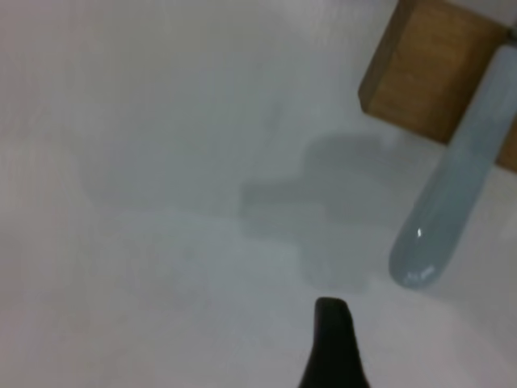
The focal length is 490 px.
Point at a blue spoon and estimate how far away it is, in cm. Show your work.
Location: (452, 202)
Edge pixels: (443, 155), (486, 177)
Size in the image = sqrt((486 - 443)**2 + (177 - 155)**2) = 48 px
True size ~ 1.2 cm
Depth = focal length * true size / size in the image = 490 * 1.2 / 48 = 12.2 cm
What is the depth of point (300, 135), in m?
0.17
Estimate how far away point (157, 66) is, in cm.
17.0
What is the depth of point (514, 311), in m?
0.18
